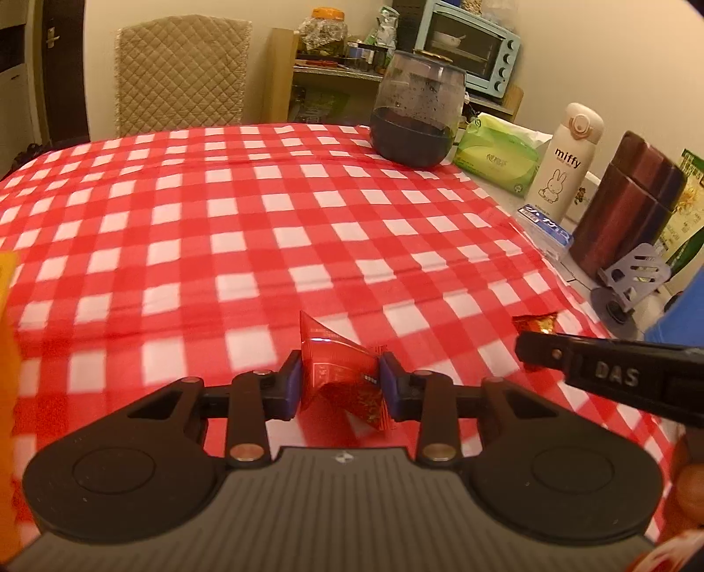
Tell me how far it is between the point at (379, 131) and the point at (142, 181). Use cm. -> 31.5cm
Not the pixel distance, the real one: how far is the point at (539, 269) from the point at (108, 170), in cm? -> 51.6cm
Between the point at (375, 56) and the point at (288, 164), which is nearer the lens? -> the point at (288, 164)
